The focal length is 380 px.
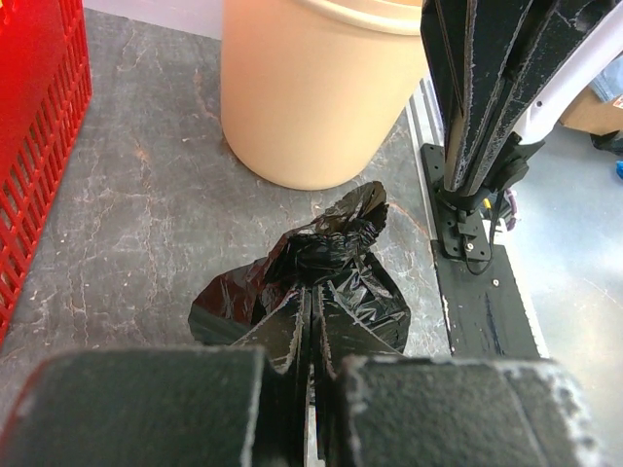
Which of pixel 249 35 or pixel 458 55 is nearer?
pixel 458 55

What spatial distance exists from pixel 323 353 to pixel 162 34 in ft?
2.118

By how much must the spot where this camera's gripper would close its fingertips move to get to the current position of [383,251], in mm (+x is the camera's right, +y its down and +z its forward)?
(82, 1, 318)

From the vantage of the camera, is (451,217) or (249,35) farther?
(451,217)

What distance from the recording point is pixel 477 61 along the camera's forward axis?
122 mm

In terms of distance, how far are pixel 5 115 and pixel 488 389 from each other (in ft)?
1.108

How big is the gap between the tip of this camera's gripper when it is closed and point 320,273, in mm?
23

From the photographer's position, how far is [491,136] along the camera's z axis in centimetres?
14.3

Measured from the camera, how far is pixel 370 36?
0.294 meters

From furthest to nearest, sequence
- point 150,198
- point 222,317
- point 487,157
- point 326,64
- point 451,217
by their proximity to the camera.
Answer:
point 451,217 > point 150,198 > point 326,64 > point 222,317 > point 487,157

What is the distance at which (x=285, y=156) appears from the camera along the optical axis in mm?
421

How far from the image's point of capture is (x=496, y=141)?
0.145 m

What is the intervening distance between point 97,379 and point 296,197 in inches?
17.61

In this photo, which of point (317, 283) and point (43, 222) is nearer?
point (317, 283)

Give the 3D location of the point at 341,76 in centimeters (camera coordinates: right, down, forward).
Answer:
(2.1, -13.7, 32.9)

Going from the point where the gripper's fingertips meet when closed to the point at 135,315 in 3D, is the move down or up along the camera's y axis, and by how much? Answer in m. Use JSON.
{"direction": "down", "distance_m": 0.056}

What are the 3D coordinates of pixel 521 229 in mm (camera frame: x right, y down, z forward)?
(296, -8, 550)

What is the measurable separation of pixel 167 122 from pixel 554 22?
46.6 centimetres

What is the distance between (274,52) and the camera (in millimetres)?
325

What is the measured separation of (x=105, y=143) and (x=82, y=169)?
0.046 meters

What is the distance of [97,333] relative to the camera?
33.5 centimetres

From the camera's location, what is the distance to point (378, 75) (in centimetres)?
33.6

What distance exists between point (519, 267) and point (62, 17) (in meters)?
0.582

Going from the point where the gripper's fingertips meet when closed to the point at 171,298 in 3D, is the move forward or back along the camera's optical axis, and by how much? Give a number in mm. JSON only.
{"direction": "forward", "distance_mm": 220}

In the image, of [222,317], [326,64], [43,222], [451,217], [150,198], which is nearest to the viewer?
[222,317]

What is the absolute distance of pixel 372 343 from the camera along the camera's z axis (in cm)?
8.3

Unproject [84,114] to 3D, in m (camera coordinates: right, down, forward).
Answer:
(-0.274, -0.141, 0.444)
